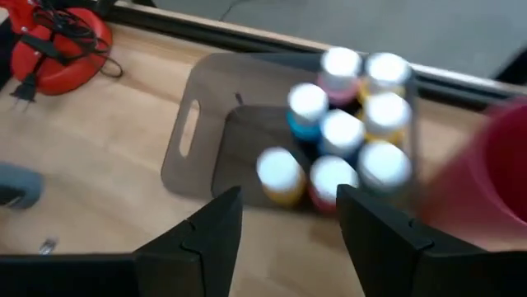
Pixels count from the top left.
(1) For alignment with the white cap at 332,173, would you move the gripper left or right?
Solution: right
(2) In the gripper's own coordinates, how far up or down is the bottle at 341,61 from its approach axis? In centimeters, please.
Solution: up: 4.7 cm
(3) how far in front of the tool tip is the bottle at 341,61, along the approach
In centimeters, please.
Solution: 11.7 cm
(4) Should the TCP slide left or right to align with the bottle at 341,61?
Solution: right
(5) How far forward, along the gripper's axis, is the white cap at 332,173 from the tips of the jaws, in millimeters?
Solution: 57 mm
